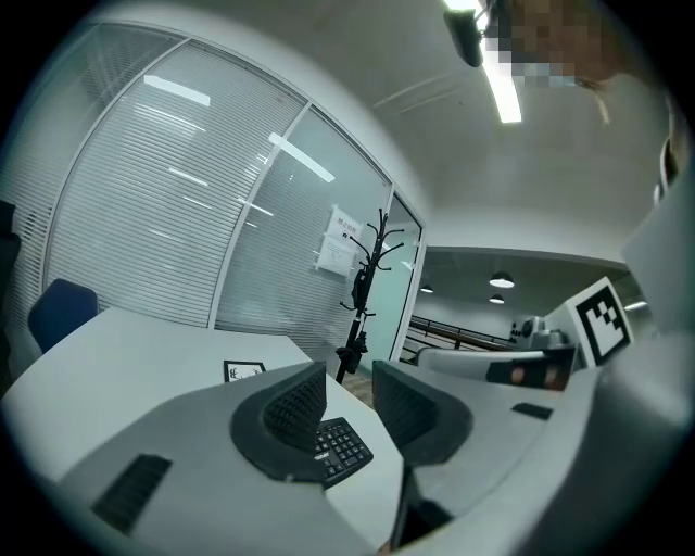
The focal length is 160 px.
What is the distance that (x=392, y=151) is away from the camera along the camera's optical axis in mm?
1556

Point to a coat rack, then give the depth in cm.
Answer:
(364, 293), 104.7 cm

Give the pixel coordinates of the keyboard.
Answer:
[345, 447]

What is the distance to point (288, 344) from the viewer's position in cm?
85.4

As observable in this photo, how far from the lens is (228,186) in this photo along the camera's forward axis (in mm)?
672

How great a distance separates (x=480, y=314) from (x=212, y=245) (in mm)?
6824

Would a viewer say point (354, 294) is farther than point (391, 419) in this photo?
Yes

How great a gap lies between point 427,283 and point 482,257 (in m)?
2.29

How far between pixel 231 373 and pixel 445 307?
6571mm

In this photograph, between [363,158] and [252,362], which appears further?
[363,158]

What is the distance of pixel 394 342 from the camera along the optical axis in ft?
6.62

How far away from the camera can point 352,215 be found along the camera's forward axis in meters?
1.26

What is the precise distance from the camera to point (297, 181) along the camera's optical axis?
93.0cm

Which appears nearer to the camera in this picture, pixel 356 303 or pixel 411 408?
pixel 411 408

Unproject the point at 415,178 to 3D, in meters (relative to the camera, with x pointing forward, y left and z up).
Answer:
(1.937, -0.904, 1.368)

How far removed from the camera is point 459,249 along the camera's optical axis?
1.95 metres

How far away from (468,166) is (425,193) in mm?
1088

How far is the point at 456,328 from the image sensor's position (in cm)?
511.1

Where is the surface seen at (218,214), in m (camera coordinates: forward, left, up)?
(0.668, 0.660, 0.326)
